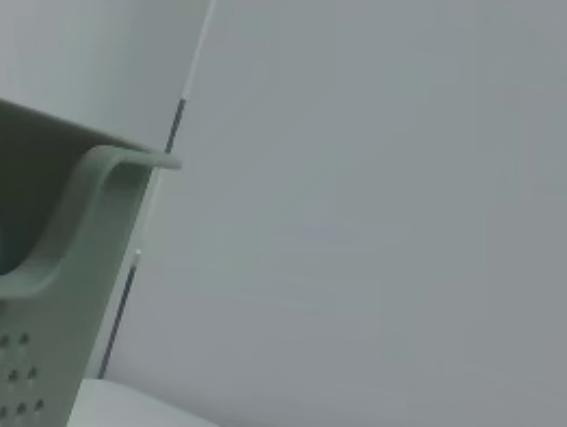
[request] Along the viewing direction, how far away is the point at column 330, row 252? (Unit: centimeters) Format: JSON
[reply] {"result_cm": 90.4}
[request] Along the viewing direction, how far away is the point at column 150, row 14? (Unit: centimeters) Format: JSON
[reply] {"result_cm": 85.8}
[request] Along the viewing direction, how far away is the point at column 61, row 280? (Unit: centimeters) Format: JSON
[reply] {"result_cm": 33.8}
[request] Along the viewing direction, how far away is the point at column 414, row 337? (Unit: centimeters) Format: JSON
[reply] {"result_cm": 88.8}
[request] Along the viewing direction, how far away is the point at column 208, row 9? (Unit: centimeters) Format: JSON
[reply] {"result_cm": 92.9}
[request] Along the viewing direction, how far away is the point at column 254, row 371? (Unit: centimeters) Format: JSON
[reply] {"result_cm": 91.8}
